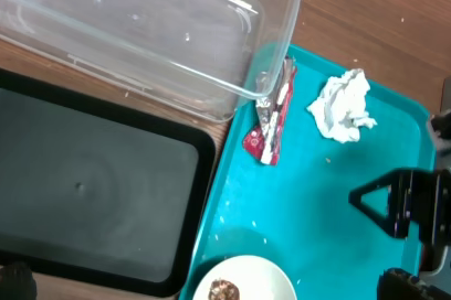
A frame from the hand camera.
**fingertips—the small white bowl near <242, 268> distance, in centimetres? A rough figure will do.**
33

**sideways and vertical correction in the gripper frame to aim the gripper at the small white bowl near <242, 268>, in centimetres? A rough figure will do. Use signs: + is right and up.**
[4, -22]

